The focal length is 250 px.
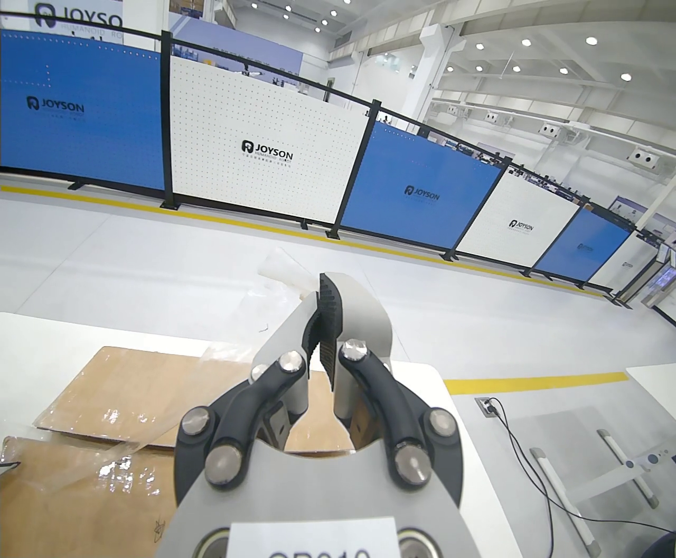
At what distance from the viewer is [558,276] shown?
3.303 metres

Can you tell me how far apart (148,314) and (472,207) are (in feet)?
9.294

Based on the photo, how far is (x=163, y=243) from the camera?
1.671m

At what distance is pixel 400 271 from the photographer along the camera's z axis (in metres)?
2.287

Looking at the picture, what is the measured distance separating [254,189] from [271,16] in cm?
865.9

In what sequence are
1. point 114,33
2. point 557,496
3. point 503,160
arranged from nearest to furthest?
point 557,496 < point 114,33 < point 503,160

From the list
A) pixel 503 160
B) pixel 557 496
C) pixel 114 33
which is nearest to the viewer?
pixel 557 496

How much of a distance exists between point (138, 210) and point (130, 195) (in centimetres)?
28.6

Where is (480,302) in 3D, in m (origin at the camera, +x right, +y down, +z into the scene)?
(1.372, 0.154, 2.301)

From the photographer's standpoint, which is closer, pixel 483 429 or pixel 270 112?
pixel 483 429

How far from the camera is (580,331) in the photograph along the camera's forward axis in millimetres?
2471

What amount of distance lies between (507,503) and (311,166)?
232.4cm

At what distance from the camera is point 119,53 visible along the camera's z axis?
1423mm

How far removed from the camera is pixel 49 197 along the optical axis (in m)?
1.719

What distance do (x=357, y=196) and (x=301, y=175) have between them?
1.774 ft

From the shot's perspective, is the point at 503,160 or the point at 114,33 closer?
the point at 114,33

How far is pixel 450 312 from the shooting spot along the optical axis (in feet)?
6.601

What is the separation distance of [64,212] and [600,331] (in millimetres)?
5016

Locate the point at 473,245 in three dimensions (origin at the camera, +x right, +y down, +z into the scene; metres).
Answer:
(1.619, -0.446, 2.827)

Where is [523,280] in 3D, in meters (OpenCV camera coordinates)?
(2.416, -0.075, 3.090)

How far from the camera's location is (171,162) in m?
1.874

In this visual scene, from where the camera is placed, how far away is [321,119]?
1864 mm
